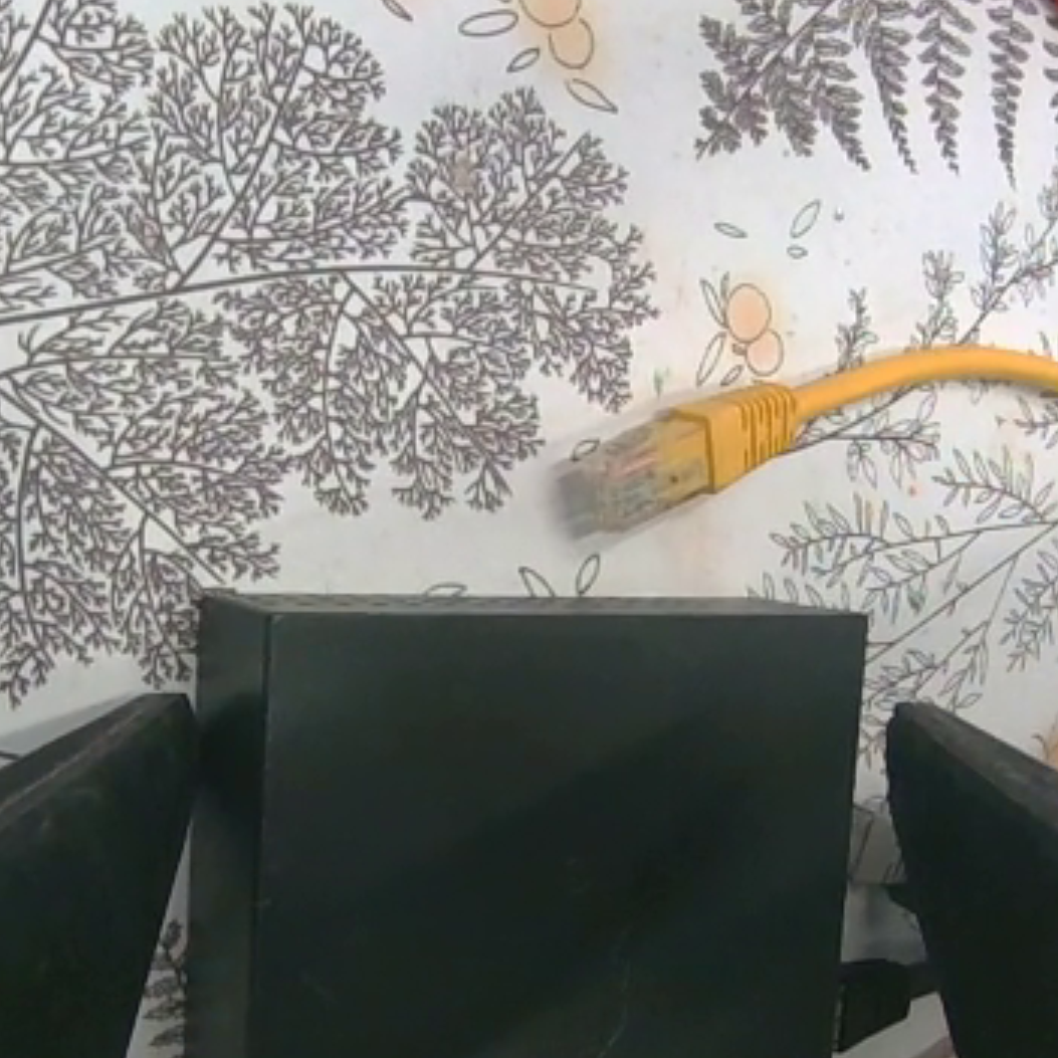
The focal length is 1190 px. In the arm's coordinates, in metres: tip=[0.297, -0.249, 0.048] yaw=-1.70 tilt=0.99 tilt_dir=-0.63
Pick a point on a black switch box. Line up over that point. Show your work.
Black switch box: at (522, 845)
Spot straight below the gripper: (510, 719)
Error right in the picture ≈ 0.002 m
Error up in the picture ≈ -0.017 m
Picture right, in the arm's axes = (cos(yaw), sin(yaw)) = (cos(-1.70), sin(-1.70)) = (-0.129, -0.992)
Picture up, in the arm's axes = (-sin(yaw), cos(yaw)) = (0.992, -0.129)
Move = error right * picture right + error up * picture up = 0.002 * (-0.129, -0.992) + (-0.017) * (0.992, -0.129) = (-0.017, 0.000) m
Target = tip + move = (0.297, -0.249) + (-0.017, 0.000) = (0.280, -0.249) m
Length of the move = sqrt((-0.017)^2 + 0.000^2) = 0.017 m
Lined up before the move (within 0.02 m)? 0.017 < 0.02, so yes
